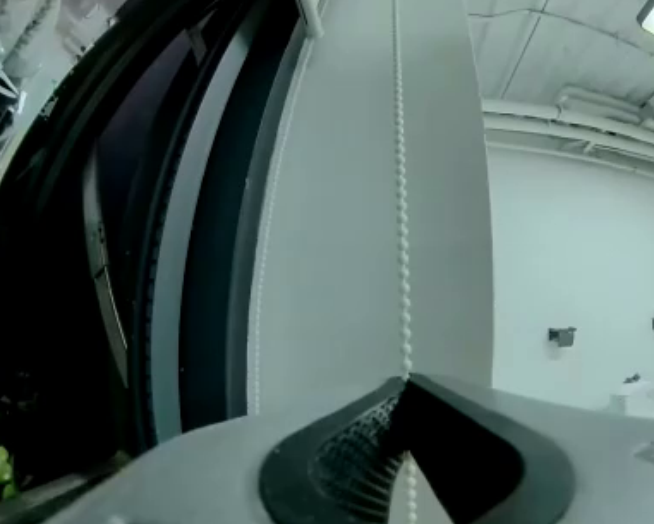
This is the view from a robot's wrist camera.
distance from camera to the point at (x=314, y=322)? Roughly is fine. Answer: Around 24 centimeters.
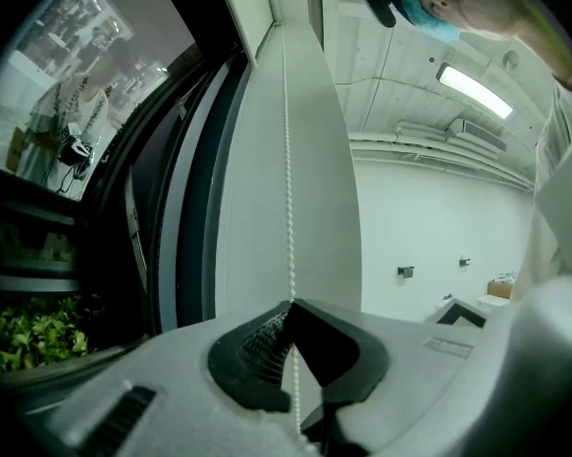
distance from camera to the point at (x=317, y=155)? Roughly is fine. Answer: Around 23 centimeters.
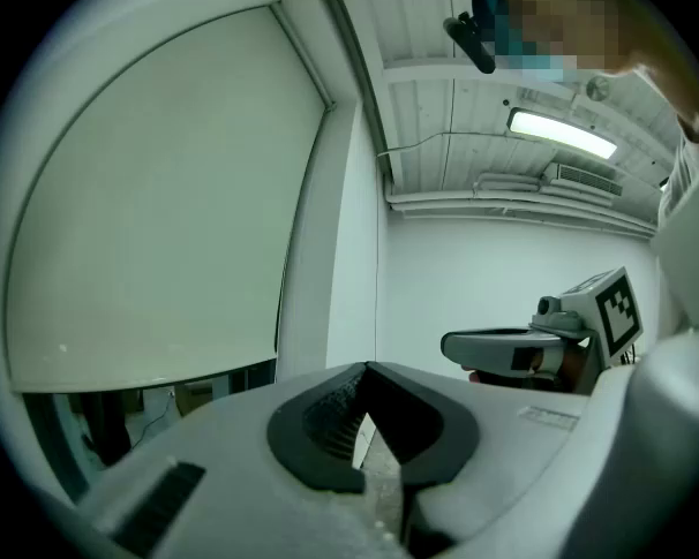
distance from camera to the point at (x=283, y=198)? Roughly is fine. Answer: Around 61 centimeters.
